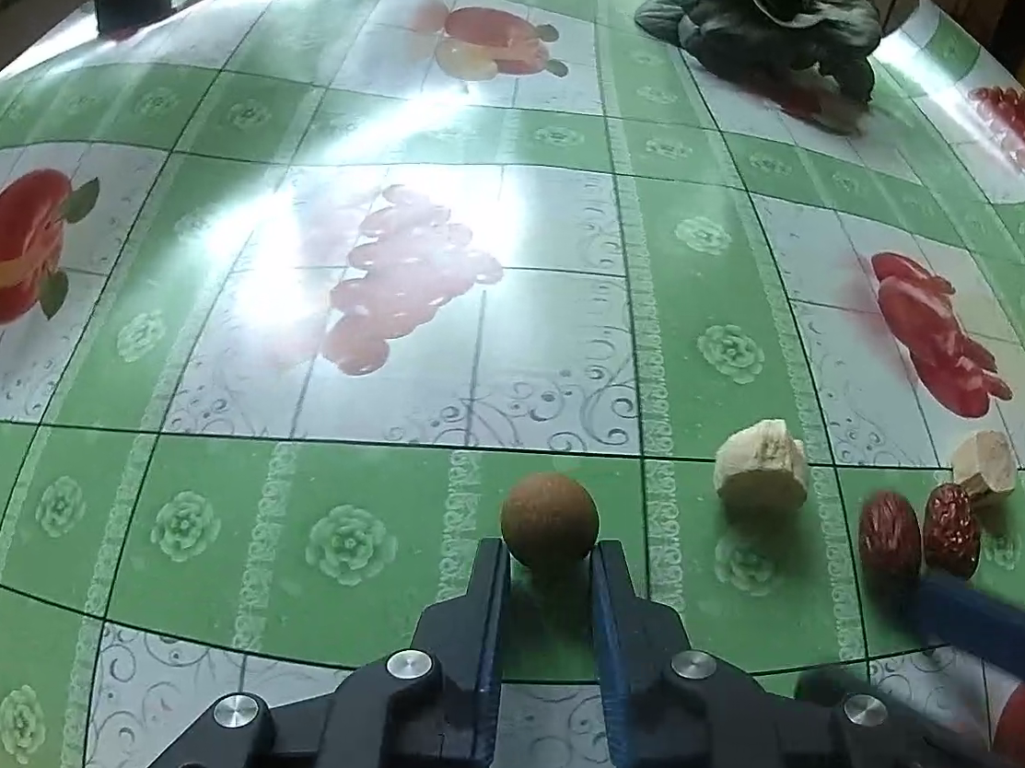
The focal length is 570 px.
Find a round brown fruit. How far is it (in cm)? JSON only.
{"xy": [551, 517], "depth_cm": 11.8}
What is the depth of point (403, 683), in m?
0.075
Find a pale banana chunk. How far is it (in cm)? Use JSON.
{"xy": [762, 466], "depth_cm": 12.9}
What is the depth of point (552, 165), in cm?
22.5
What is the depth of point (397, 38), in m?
0.261
